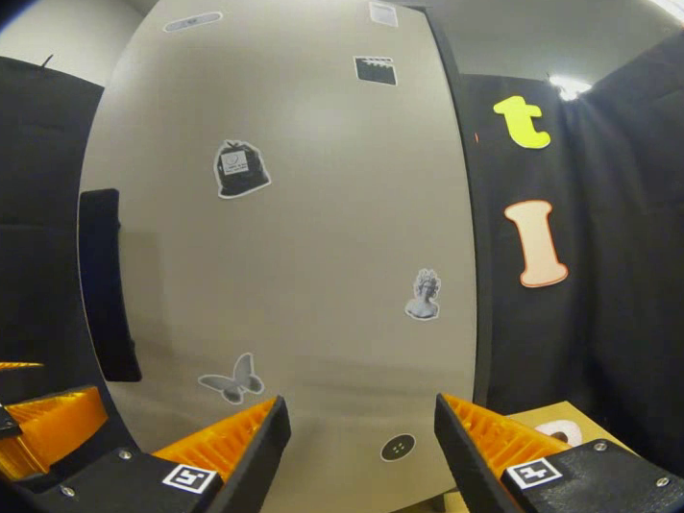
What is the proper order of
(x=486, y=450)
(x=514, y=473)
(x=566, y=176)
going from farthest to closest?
1. (x=566, y=176)
2. (x=486, y=450)
3. (x=514, y=473)

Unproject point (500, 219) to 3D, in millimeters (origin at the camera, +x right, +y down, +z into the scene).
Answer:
(444, -121, 781)

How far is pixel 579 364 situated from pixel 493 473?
0.924 metres

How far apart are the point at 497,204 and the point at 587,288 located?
0.411 metres

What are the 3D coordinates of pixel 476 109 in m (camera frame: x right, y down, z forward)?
(0.450, -0.574, 0.870)

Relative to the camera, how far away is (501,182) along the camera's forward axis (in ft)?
2.648

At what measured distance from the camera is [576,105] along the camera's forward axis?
75.1 centimetres

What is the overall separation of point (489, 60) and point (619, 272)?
1040 mm

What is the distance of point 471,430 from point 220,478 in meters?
0.096

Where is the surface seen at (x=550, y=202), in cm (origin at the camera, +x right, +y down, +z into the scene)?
(63.6, -19.4, 77.1)

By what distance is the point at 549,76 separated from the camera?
0.853 meters

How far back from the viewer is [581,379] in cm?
63.9

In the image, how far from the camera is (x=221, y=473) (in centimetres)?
7.2

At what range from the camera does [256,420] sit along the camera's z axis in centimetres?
11.6

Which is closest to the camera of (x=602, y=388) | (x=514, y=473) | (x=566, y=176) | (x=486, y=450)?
(x=514, y=473)

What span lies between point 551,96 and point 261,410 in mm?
1366

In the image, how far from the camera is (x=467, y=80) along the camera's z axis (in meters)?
0.903

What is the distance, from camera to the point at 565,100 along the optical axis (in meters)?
0.799

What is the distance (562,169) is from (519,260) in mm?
415

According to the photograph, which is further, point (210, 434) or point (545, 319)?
point (545, 319)

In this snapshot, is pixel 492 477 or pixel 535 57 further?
pixel 535 57

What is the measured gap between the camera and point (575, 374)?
64.8 cm
